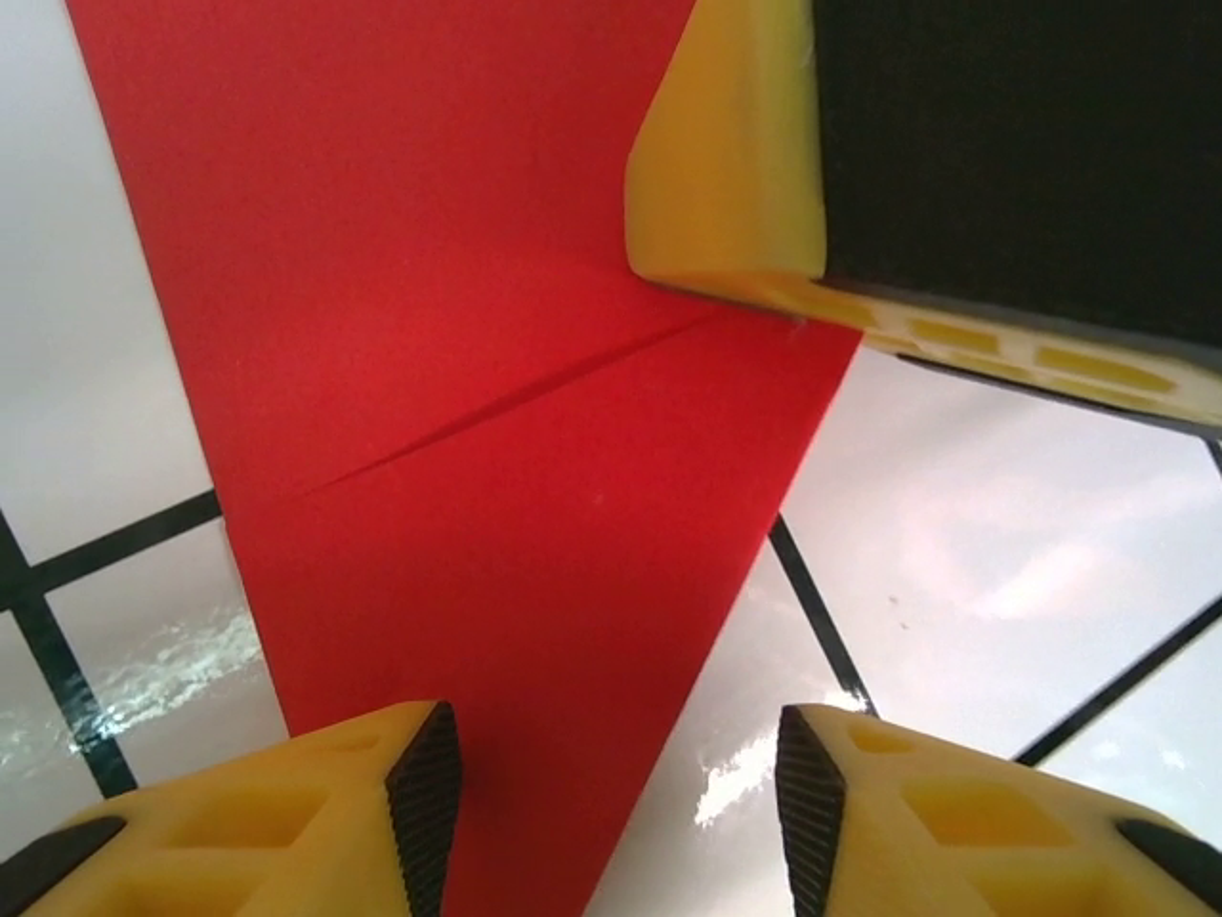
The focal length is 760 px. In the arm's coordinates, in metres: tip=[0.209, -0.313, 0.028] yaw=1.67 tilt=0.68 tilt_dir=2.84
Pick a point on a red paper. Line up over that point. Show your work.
Red paper: pixel (541, 568)
Where the gripper would land: (575, 710)
Offset right in the image ~ -0.005 m
Offset up in the image ~ 0.021 m
Image right, in the arm's axes = (cos(yaw), sin(yaw)) = (cos(1.67), sin(1.67)) = (-0.099, 0.995)
Image up, in the arm's axes = (-sin(yaw), cos(yaw)) = (-0.995, -0.099)
Move = offset right * image right + offset up * image up = -0.005 * (-0.099, 0.995) + 0.021 * (-0.995, -0.099) = (-0.020, -0.007) m
Target = tip + move = (0.209, -0.313) + (-0.020, -0.007) = (0.189, -0.320) m
Length of the move = sqrt((-0.020)**2 + (-0.007)**2) = 0.021 m
Already lined up (within 0.02 m)? 0.021 >= 0.02, so no
